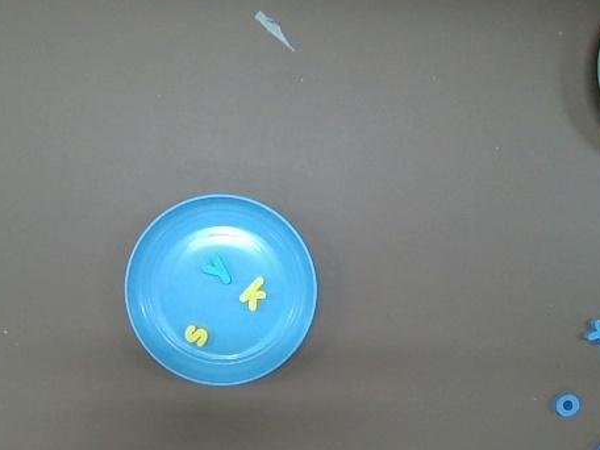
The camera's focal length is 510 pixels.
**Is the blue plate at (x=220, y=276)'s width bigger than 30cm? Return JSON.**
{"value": false}

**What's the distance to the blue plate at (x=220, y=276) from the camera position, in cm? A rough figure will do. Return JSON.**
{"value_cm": 54}

